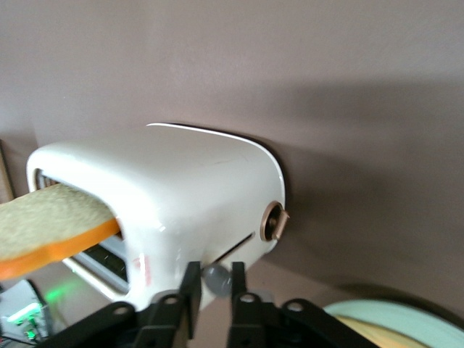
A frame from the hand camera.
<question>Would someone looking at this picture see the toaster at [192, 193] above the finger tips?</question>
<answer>yes</answer>
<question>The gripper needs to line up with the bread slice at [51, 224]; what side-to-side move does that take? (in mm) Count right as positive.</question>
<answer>-128</answer>
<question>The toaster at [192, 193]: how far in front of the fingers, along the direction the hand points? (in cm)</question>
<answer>4.1</answer>
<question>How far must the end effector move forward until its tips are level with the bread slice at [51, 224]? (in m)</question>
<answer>0.052</answer>
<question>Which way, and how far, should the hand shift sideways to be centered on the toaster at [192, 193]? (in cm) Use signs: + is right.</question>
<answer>-2.0</answer>
